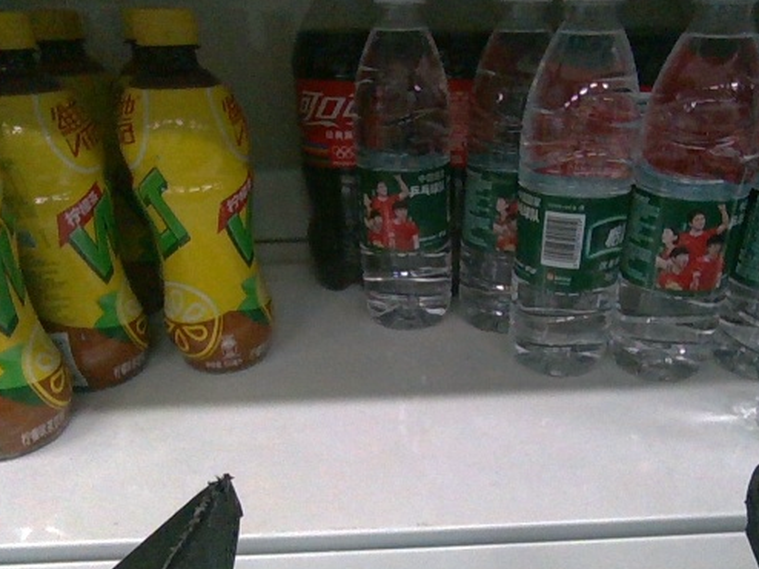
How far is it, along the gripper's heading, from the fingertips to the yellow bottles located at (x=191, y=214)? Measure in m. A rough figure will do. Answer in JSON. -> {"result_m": 0.26}
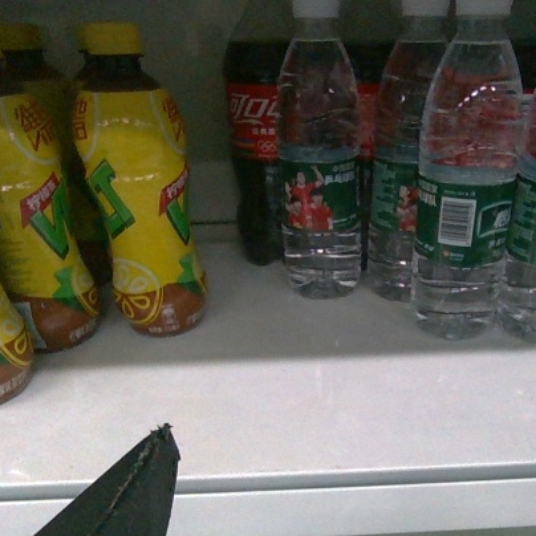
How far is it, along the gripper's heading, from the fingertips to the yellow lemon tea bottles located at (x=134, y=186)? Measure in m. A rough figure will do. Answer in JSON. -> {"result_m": 0.26}
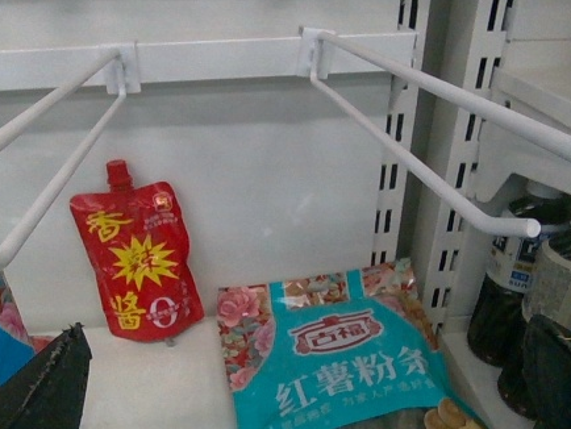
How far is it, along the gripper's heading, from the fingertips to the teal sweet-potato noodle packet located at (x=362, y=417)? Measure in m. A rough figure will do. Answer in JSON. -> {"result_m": 0.18}
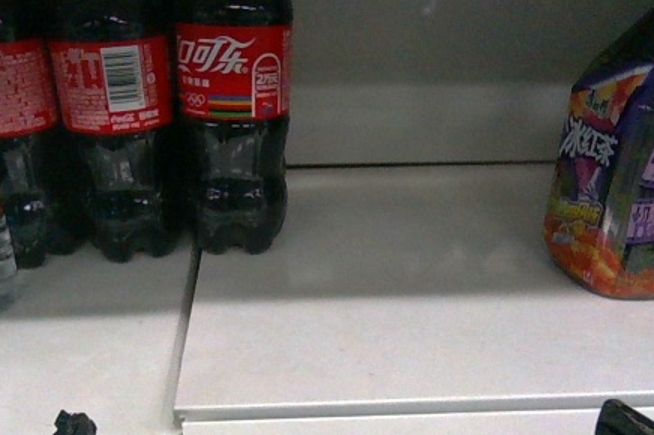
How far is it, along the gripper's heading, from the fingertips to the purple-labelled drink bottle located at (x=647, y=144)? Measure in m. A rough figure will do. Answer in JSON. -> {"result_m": 0.27}
